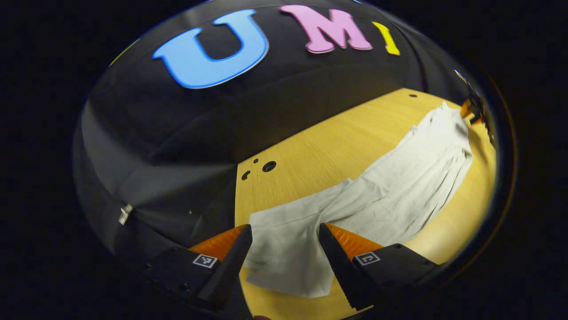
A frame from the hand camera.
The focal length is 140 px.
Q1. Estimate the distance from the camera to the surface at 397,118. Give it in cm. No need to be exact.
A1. roughly 40cm

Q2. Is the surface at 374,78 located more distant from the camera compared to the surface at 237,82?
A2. yep

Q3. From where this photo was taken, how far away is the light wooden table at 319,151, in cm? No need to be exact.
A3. roughly 45cm

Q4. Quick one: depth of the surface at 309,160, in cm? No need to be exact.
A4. roughly 44cm

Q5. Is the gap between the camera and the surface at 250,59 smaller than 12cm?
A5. nope

